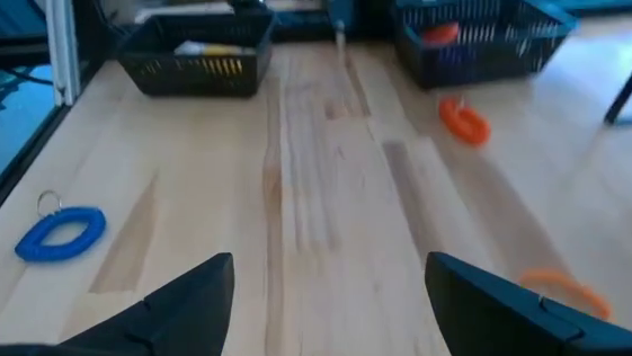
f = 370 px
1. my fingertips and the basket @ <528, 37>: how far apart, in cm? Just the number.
35.0
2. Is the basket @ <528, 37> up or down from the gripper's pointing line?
up
